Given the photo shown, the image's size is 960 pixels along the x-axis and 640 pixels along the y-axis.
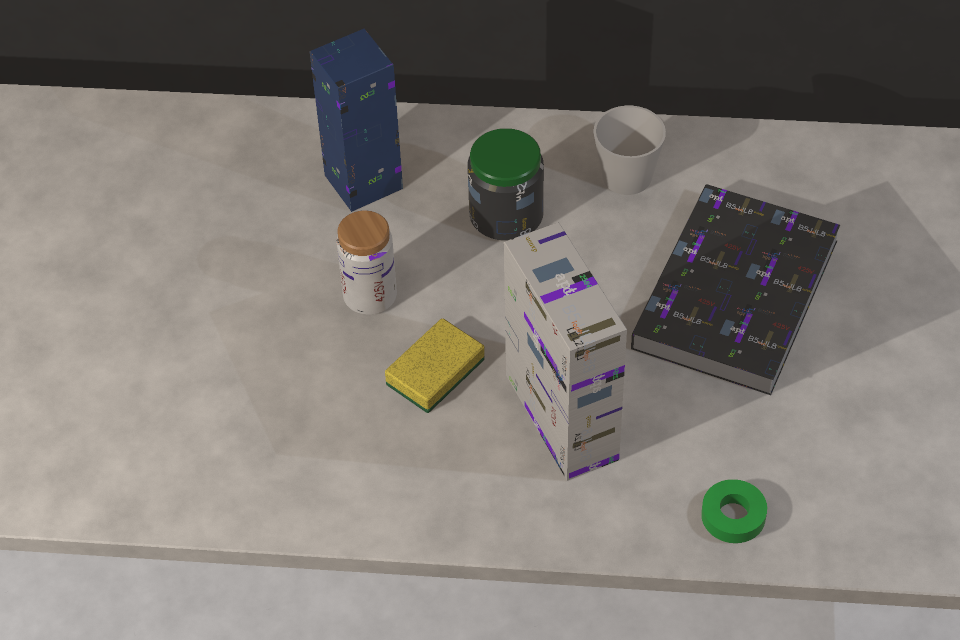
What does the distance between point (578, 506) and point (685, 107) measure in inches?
31.86

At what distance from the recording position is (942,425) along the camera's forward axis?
7.268ft

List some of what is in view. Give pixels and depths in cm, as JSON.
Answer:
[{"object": "box", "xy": [564, 350], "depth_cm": 201.2}]

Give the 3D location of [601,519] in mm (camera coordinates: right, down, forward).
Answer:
(131, 215, 2149)

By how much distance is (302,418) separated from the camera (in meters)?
2.240

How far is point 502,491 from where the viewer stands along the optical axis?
7.133 feet

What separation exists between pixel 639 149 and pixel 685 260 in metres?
0.191

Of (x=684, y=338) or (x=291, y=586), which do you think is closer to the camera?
(x=684, y=338)

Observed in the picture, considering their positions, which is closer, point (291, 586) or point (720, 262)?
point (720, 262)

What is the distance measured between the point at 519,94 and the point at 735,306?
625 mm

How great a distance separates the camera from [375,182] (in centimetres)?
241.1

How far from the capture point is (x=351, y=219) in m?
2.259

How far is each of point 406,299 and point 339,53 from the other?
11.64 inches

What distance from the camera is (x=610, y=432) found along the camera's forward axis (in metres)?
2.144

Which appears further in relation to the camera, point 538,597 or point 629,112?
point 538,597

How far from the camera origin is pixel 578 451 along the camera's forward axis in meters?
2.144

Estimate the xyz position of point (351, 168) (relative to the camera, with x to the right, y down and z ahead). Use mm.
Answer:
(-152, -180, 2369)

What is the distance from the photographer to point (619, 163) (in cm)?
237.8
